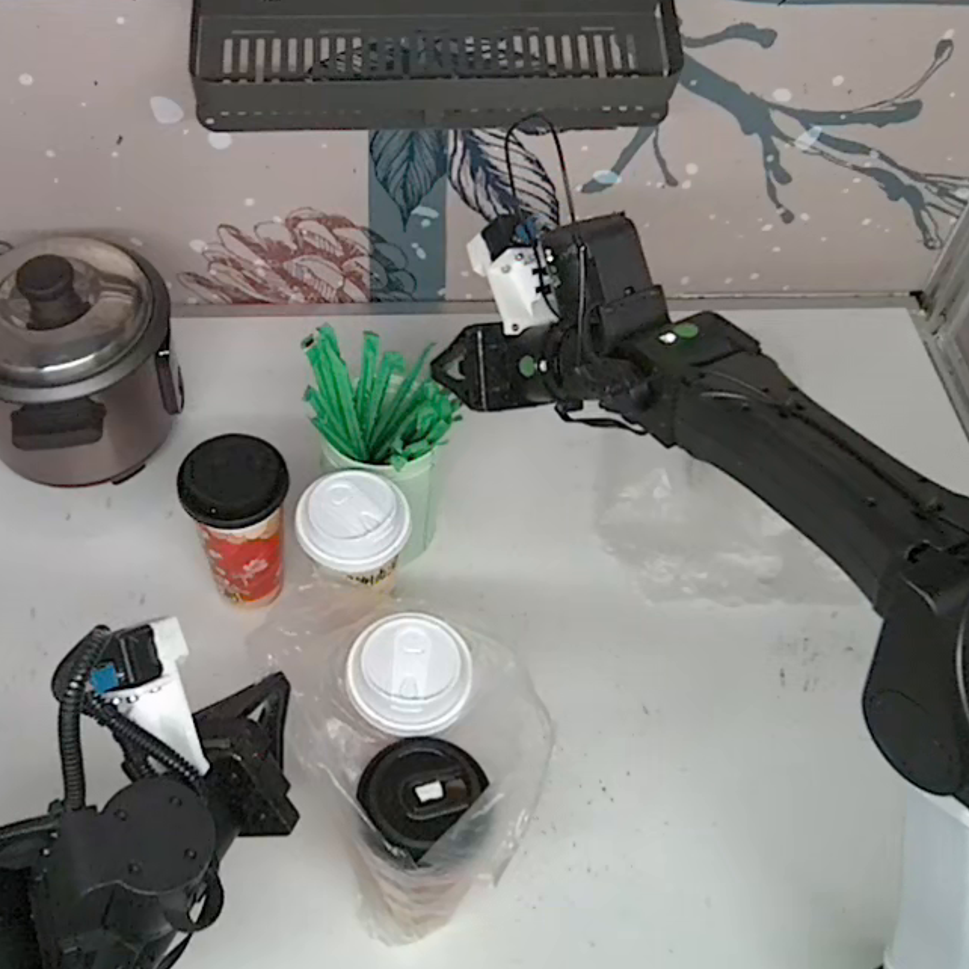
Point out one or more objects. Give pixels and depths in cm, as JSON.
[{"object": "clear plastic carrier bag", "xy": [430, 734], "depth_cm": 74.6}, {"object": "back cup white lid", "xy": [405, 673], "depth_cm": 75.9}, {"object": "silver rice cooker", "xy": [65, 369], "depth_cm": 93.4}, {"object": "yellow cup white lid", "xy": [352, 530], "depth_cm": 83.6}]
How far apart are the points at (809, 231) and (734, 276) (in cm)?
9.4
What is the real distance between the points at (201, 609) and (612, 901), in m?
0.421
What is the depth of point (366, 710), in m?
0.758
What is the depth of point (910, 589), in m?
0.512
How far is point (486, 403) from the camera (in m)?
0.814
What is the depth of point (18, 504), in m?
1.079
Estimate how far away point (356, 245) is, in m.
1.228
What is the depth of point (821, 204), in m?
1.184
